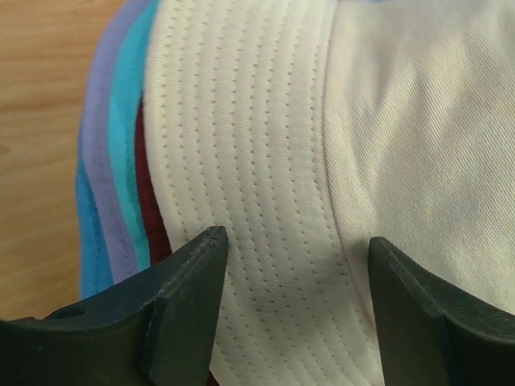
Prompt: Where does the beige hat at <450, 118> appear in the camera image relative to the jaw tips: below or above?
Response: The beige hat at <450, 118> appears above the jaw tips in the camera image.

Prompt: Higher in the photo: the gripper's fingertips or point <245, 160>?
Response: Point <245, 160> is higher in the photo.

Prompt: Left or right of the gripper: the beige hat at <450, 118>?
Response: The answer is right.

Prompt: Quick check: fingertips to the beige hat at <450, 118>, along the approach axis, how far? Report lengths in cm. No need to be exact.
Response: 4cm along the approach axis.

